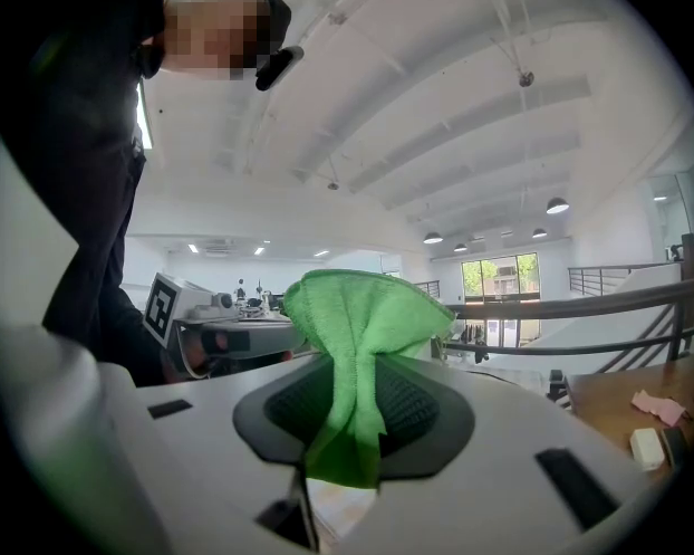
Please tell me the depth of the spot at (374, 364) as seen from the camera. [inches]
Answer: 3.8in
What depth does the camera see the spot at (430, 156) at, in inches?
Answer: 107.6in
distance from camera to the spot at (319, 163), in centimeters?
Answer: 278.2cm
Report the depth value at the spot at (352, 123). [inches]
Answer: 78.0in
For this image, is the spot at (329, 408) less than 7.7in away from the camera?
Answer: yes
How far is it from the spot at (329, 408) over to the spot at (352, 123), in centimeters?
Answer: 304.0cm
